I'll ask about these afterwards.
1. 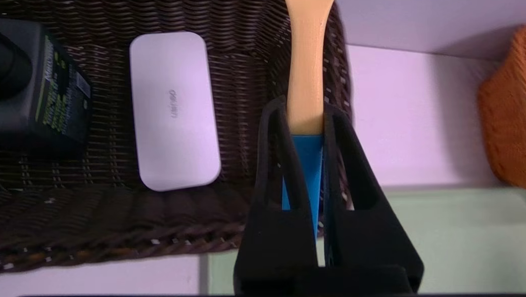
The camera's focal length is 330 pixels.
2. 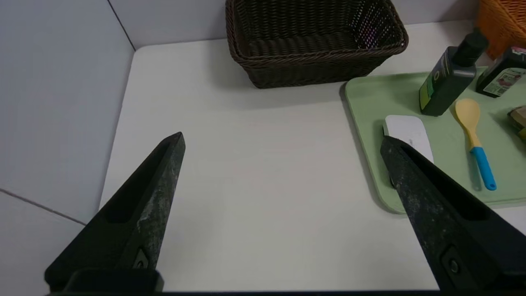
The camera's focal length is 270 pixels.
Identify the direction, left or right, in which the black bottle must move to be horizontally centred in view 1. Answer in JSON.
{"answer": "right"}
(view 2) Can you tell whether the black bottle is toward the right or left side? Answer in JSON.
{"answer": "right"}
